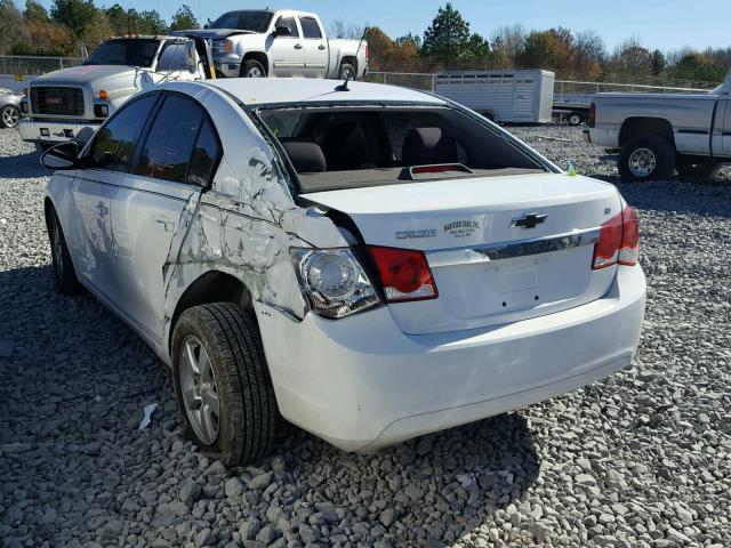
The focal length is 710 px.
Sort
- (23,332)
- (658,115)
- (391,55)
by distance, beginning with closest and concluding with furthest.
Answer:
1. (23,332)
2. (658,115)
3. (391,55)

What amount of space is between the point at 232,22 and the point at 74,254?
13.1 metres

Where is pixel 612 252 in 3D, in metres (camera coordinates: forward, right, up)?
(3.05, 1.06, 0.09)

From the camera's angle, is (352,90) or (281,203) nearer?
(281,203)

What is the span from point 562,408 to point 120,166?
2.82m

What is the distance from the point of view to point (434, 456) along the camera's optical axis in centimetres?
317

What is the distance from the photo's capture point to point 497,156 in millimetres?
3795

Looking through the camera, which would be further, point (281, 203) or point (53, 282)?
point (53, 282)

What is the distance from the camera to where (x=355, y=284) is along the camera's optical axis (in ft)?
8.10

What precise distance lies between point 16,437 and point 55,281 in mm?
2524

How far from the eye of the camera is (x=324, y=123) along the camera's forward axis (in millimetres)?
4172

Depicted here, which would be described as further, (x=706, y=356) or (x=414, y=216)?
(x=706, y=356)

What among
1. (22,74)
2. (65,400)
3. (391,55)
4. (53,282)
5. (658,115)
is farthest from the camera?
(391,55)

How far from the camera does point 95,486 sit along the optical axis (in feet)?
9.87

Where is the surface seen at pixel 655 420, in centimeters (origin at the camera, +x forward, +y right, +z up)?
(361, 147, -74)

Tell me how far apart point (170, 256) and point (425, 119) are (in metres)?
1.60

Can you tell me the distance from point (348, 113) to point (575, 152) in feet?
42.7

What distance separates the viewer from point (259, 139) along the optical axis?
9.77ft

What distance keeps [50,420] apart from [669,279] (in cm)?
510

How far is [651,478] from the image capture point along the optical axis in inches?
122

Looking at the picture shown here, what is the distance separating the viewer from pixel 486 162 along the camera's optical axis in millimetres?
3840

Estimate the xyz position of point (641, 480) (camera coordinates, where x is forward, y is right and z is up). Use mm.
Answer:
(3098, 1198, -896)

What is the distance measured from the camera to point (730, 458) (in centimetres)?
328
